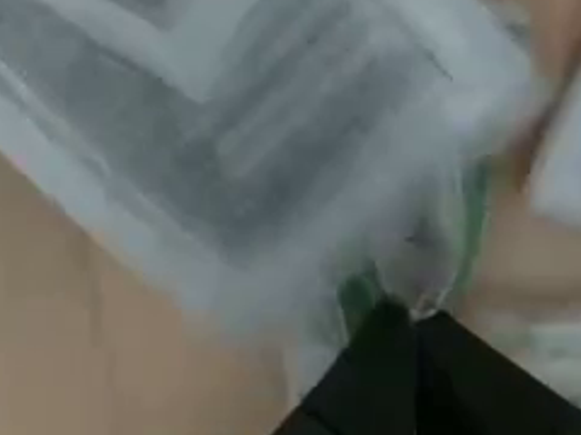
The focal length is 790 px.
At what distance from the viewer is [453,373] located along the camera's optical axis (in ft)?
0.273

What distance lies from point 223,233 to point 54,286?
25mm

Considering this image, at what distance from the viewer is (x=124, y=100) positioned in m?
0.094

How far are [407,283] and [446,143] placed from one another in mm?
21

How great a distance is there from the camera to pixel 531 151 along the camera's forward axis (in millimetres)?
95

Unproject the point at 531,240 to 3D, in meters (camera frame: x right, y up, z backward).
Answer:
(0.032, -0.003, -0.101)

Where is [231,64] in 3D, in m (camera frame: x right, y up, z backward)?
(-0.007, 0.018, -0.091)

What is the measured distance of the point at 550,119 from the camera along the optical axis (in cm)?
9.3

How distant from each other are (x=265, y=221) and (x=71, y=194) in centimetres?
2.4

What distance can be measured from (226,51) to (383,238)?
31mm

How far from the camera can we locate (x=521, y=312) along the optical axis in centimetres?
10.7

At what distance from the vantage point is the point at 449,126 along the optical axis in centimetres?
9.4

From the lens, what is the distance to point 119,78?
0.093 meters

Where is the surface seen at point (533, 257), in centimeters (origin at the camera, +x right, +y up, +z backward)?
(3.2, -0.5, -10.2)

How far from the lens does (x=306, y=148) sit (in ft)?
0.315

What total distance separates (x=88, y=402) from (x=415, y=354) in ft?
0.172

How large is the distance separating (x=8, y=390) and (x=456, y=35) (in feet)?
0.262

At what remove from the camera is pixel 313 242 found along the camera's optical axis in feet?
0.336
